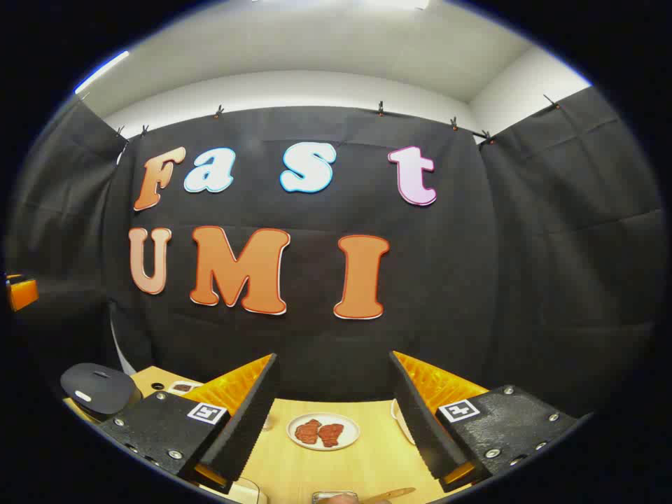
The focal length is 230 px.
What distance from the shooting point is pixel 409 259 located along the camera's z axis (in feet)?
2.382

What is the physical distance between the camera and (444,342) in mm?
705

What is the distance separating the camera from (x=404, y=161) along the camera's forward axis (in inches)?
29.76

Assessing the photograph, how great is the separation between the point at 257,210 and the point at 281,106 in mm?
556

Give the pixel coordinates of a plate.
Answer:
[323, 432]

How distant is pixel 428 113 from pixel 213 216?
3.808 feet

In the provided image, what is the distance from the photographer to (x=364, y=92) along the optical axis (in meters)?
0.885

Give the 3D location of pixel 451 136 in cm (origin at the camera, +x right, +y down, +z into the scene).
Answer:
(52.8, -60.3, 79.9)

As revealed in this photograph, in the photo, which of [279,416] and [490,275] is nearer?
[279,416]

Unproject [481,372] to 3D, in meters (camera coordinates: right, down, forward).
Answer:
(0.592, 0.548, 0.638)

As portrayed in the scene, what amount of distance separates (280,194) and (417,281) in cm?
57.1

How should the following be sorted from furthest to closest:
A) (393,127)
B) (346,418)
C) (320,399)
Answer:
(393,127) → (320,399) → (346,418)

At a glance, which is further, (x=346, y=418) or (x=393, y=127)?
(x=393, y=127)

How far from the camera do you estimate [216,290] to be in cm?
68.8

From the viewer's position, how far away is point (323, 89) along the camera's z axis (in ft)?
2.823

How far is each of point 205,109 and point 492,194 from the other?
1458 millimetres

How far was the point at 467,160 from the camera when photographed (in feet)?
2.594

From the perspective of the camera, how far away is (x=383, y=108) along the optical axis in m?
0.856
